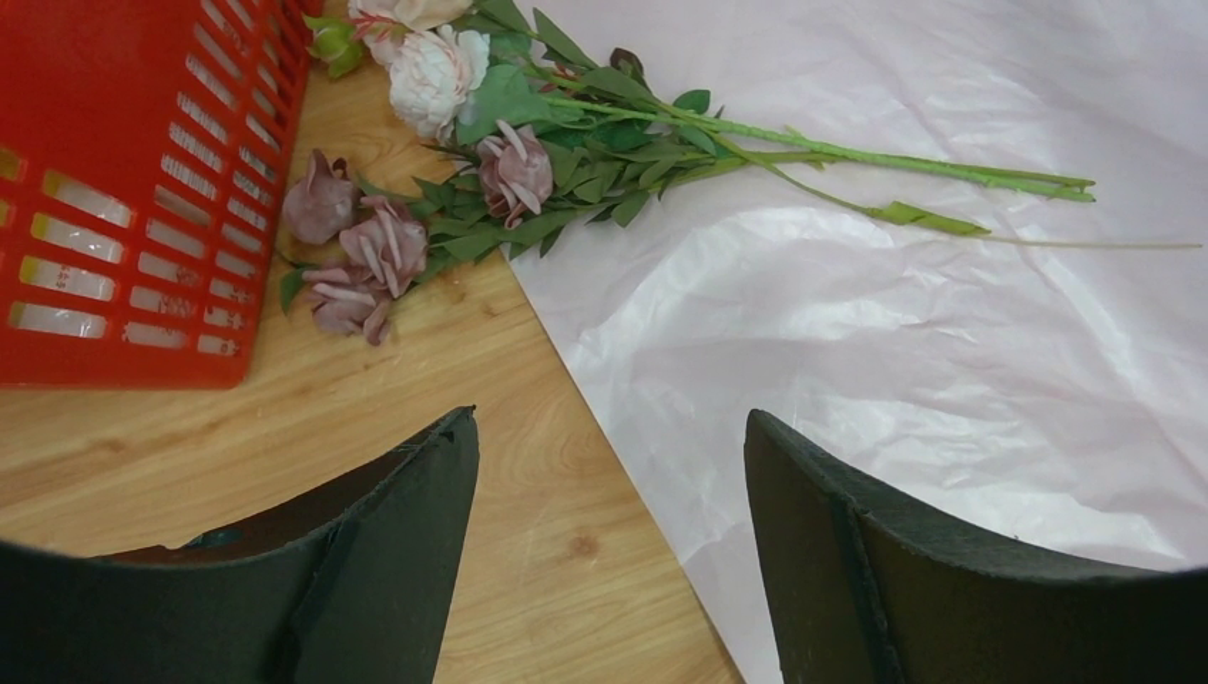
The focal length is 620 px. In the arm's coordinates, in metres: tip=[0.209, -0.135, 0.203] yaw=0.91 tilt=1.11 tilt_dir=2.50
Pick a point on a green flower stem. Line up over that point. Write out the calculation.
Green flower stem: at (1054, 185)
Going straight down, the gripper lands at: (622, 454)
Offset right in the picture ≈ 0.253 m
Offset up in the picture ≈ 0.156 m
Picture right, in the arm's axes = (cos(yaw), sin(yaw)) = (cos(0.91), sin(0.91)) = (0.614, 0.790)
Picture up, in the arm's axes = (-sin(yaw), cos(yaw)) = (-0.790, 0.614)
Move = offset right × picture right + offset up × picture up = 0.253 × (0.614, 0.790) + 0.156 × (-0.790, 0.614) = (0.032, 0.296) m
Target = tip + move = (0.209, -0.135) + (0.032, 0.296) = (0.241, 0.161) m
Length of the move = √(0.032² + 0.296²) = 0.298 m
Lined up to begin with (within 0.02 m)? 0.298 ≥ 0.02, so no
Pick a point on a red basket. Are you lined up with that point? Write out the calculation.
Red basket: at (153, 86)
Going straight down, the gripper lands at: (622, 454)
Offset right in the picture ≈ -0.188 m
Offset up in the picture ≈ 0.139 m
Picture right, in the arm's axes = (cos(yaw), sin(yaw)) = (cos(0.91), sin(0.91)) = (0.614, 0.790)
Picture up, in the arm's axes = (-sin(yaw), cos(yaw)) = (-0.790, 0.614)
Move = offset right × picture right + offset up × picture up = -0.188 × (0.614, 0.790) + 0.139 × (-0.790, 0.614) = (-0.225, -0.063) m
Target = tip + move = (0.209, -0.135) + (-0.225, -0.063) = (-0.016, -0.198) m
Length of the move = √((-0.225)² + (-0.063)²) = 0.234 m
Lined up (within 0.02 m)? 0.234 ≥ 0.02, so no
